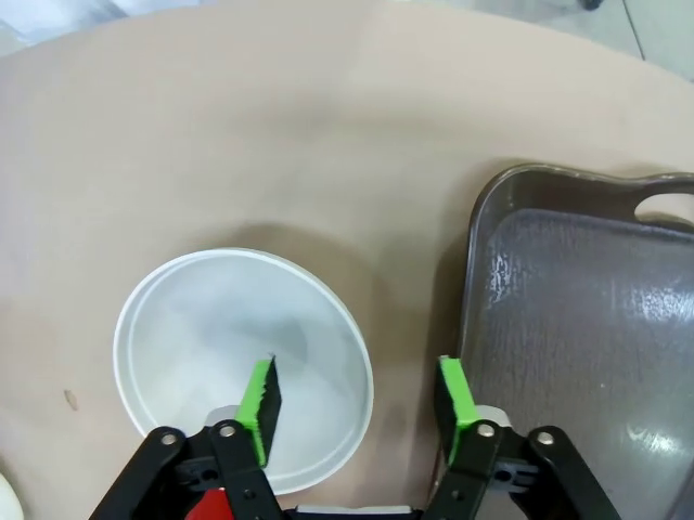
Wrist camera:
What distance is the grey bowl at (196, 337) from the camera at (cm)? 18 cm
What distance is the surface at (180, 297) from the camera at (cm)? 17 cm
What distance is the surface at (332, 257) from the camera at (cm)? 19 cm
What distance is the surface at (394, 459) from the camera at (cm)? 21 cm
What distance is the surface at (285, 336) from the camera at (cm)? 18 cm
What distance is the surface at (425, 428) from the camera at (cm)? 20 cm
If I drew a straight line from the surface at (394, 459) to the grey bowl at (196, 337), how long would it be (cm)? 13 cm
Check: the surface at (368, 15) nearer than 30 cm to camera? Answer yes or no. Yes
